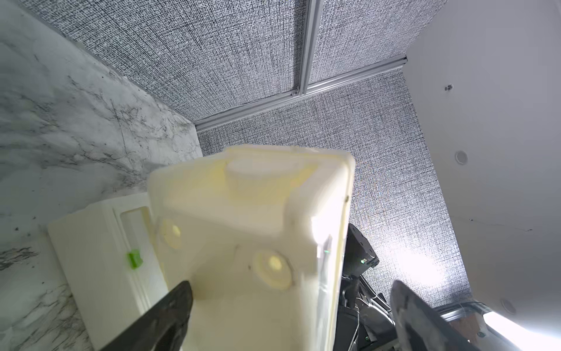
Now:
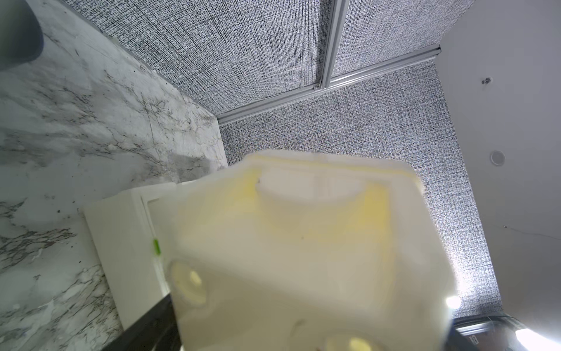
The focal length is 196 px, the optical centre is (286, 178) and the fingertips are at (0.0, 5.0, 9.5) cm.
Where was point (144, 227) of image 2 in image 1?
[117, 241]
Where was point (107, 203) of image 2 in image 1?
[75, 216]
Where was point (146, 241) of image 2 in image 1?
[119, 255]
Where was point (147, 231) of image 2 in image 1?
[120, 244]
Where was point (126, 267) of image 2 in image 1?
[97, 285]
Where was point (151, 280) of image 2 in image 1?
[126, 297]
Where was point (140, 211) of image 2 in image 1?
[112, 223]
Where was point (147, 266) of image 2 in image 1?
[121, 282]
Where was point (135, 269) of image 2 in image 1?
[107, 286]
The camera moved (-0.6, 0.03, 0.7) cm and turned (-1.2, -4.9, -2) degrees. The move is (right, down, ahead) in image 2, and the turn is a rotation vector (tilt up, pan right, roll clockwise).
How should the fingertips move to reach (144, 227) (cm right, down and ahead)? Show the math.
Same point in image 1: (117, 241)
Lens distortion: small
Without the rotation = (117, 241) rotated by (1.2, 4.9, 2) degrees = (143, 227)
Shift in x = 143 − 144 = -1 px, too small to triangulate
Depth by eye ≈ 24.6 cm
Right of the camera ≈ -17.9 cm
Down from the camera ≈ 5.7 cm
Offset = (right, down, depth) − fingertips = (-17.9, 5.7, 24.6) − (0.0, 5.0, 9.5) = (-17.9, 0.7, 15.1) cm
Would closing now pinch that exact spot? no
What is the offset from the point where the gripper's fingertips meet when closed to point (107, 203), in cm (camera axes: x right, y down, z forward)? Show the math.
Same point in image 1: (75, 216)
Lens distortion: small
Without the rotation = (75, 216) rotated by (1.2, 4.9, 2) degrees = (108, 202)
Shift in x = 108 − 107 = 1 px, too small to triangulate
Depth by eye ≈ 24.4 cm
Right of the camera ≈ -22.3 cm
Down from the camera ≈ 2.8 cm
Offset = (right, down, depth) − fingertips = (-22.3, 2.8, 24.4) − (0.0, 5.0, 9.5) = (-22.3, -2.2, 14.9) cm
Would closing now pinch that exact spot? no
